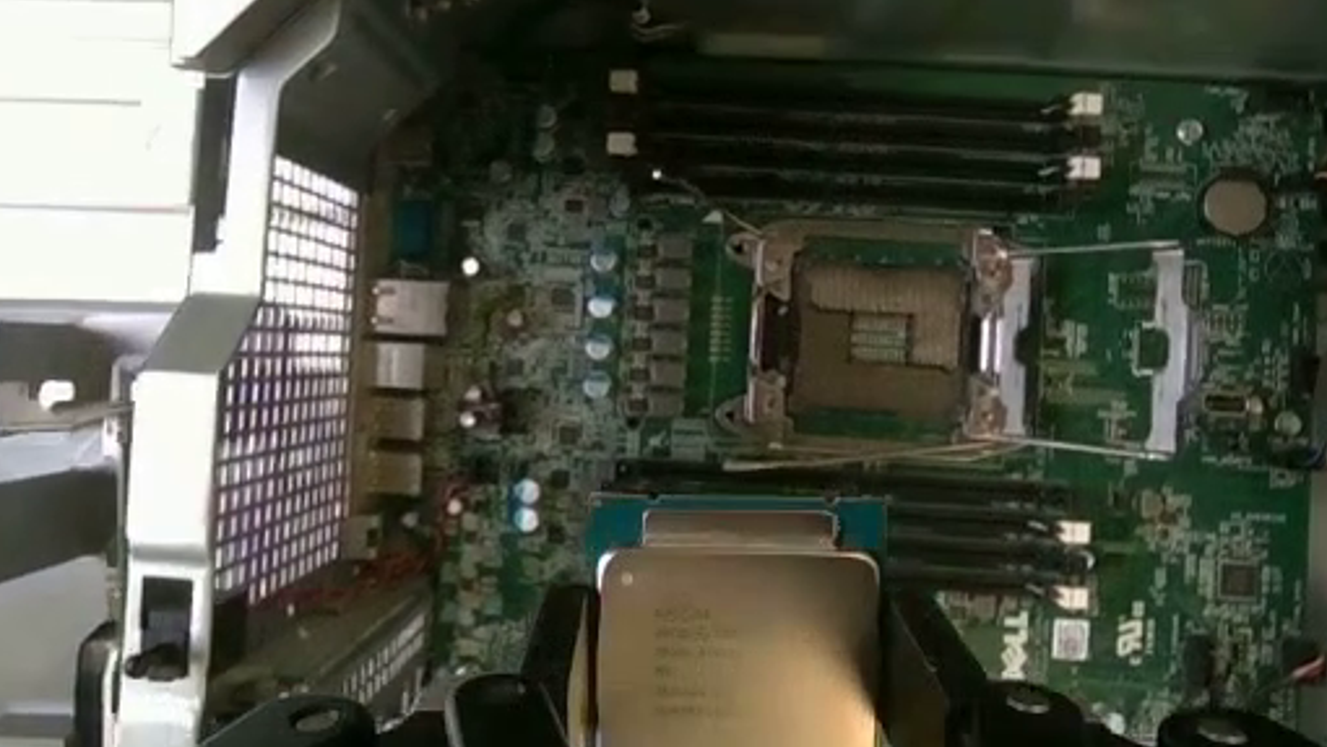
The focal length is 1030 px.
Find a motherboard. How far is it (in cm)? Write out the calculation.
Position in the image: (984, 311)
Edges: (367, 368), (1310, 417)
Span in pixels = sqrt((1310 - 367)^2 + (417 - 368)^2) = 944 px
True span: about 30.6 cm
Distance from the camera = focal length * true span / span in pixels = 1030 * 30.6 / 944 = 33.4 cm
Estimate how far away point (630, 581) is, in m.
0.136
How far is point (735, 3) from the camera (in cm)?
29.7
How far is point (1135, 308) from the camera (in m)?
0.337
